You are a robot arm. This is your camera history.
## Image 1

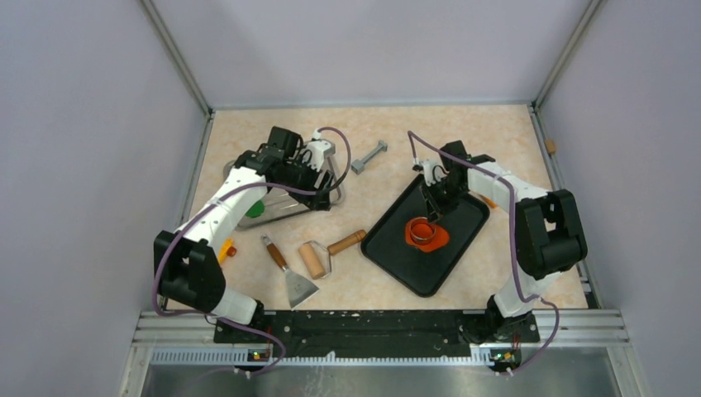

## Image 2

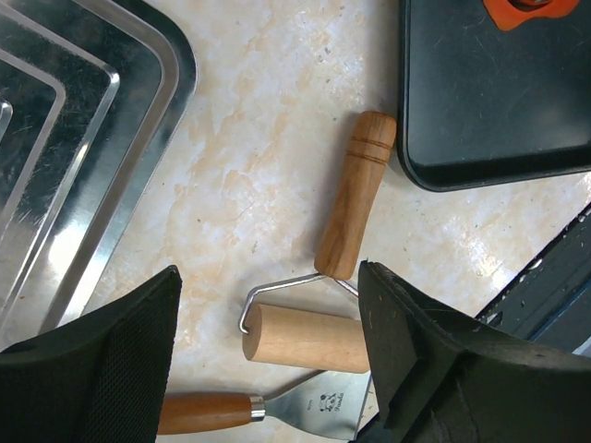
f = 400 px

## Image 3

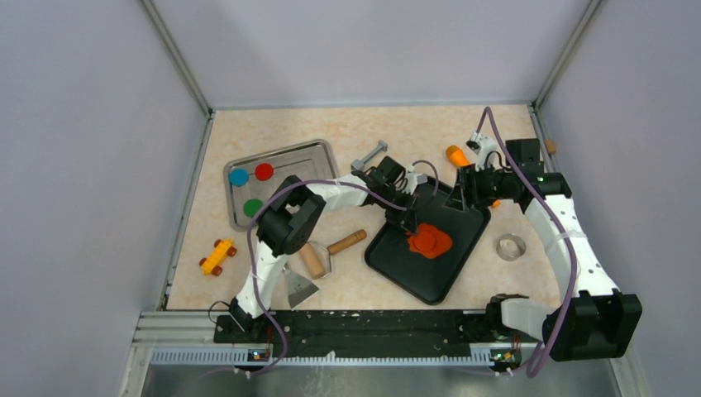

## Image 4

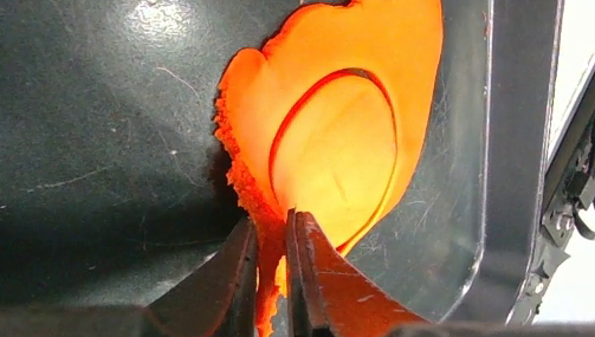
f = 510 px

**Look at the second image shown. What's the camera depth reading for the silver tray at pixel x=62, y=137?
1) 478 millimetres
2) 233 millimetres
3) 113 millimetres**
2

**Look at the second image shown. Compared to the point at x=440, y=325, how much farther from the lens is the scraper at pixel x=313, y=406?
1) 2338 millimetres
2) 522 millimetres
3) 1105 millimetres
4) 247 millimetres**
4

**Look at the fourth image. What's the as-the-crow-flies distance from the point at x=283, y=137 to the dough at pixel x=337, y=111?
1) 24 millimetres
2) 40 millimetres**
1

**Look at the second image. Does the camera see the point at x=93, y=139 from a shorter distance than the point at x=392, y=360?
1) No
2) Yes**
1

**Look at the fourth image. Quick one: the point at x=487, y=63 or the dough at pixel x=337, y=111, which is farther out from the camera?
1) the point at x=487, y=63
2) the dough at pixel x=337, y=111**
1

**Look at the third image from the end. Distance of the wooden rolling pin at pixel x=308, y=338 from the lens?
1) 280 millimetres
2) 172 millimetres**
1

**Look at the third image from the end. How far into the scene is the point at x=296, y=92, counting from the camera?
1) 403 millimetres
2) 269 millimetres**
2

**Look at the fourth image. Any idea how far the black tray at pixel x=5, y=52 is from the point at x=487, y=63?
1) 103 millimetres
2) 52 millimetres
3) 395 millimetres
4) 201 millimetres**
4

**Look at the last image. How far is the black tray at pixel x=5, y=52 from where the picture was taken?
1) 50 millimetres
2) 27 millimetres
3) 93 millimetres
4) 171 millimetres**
3

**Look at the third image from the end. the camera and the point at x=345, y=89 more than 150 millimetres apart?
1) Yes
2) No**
1

